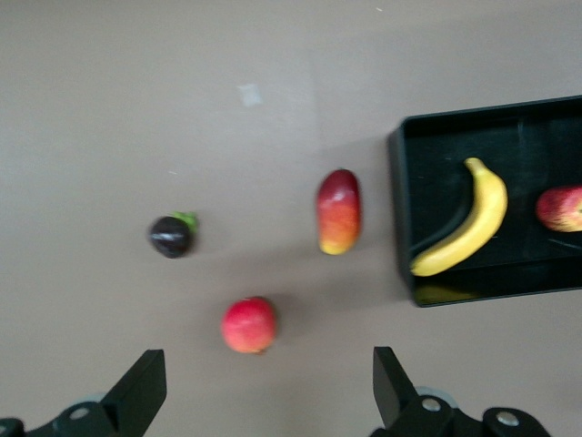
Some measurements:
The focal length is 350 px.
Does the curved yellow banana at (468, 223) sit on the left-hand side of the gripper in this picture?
no
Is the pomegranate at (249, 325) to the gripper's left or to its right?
left
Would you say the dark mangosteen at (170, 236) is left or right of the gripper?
left
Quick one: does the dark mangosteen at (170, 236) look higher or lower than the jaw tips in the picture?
higher
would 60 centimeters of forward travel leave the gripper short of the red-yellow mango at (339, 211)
no
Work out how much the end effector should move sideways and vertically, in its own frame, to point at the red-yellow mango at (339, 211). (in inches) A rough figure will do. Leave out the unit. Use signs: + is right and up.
3, 2
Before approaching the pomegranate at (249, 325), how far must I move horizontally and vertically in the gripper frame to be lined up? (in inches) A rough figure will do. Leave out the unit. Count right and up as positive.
-2, -4
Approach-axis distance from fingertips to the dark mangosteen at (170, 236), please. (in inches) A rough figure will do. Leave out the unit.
13
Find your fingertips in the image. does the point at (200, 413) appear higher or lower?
lower
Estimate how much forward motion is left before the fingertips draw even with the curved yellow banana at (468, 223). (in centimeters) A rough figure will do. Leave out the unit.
36
